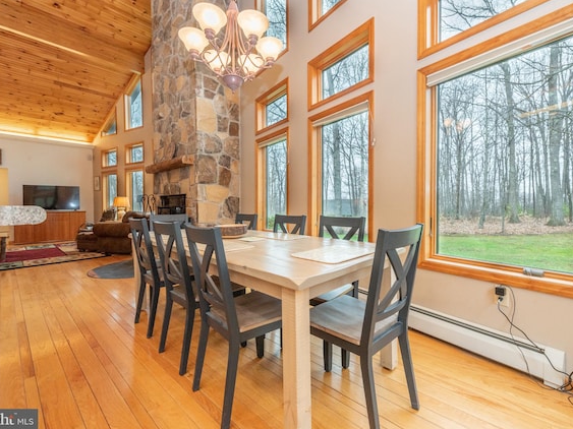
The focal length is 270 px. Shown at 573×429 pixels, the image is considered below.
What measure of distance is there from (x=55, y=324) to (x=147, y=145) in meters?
5.35

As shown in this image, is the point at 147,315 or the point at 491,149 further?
the point at 147,315

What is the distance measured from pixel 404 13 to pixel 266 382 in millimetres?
2876

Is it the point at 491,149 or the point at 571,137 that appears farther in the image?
the point at 491,149

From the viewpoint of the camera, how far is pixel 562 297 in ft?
4.73

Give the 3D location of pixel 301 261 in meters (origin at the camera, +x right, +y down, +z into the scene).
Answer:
(0.08, 0.23, 1.32)

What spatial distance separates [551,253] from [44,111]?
9947 millimetres

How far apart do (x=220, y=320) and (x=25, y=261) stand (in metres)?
5.36

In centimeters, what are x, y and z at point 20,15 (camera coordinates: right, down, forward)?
(-489, -367, 516)

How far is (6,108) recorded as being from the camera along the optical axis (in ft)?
22.2

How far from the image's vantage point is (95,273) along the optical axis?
13.2 feet

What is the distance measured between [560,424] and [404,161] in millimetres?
1748

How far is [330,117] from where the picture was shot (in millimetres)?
2951

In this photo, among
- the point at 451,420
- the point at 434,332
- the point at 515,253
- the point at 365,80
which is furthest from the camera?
the point at 365,80

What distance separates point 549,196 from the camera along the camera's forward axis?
5.12ft

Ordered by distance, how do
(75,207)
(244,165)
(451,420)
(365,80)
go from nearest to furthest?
(451,420)
(365,80)
(244,165)
(75,207)

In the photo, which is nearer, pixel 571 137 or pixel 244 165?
pixel 571 137

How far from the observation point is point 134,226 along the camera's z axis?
2204mm

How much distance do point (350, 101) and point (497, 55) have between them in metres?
1.21

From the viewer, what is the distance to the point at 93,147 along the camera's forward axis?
843 centimetres

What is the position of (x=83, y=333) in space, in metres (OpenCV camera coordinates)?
(-1.62, 0.96, 2.22)

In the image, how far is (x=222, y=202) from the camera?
442cm

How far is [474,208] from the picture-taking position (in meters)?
1.91
